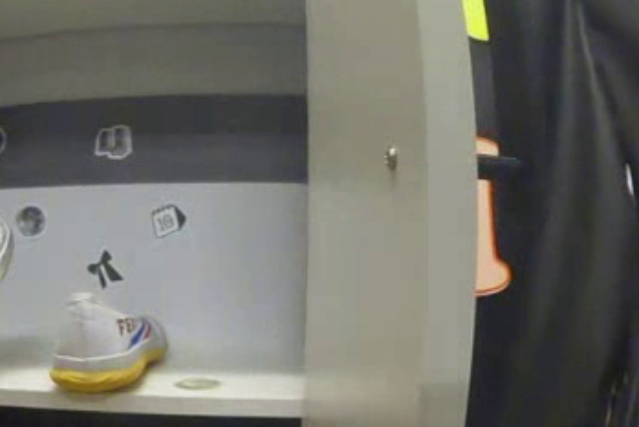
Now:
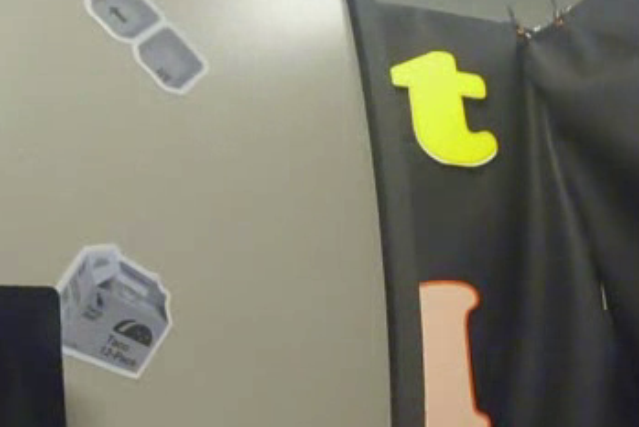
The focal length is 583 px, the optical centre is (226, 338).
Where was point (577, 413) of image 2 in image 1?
[597, 281]
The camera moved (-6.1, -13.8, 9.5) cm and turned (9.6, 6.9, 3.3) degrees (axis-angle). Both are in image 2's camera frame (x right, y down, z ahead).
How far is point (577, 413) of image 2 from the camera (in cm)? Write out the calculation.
In image 1: (597, 281)
Lens distortion: too large to triangulate
Depth by eye ~ 86.7 cm
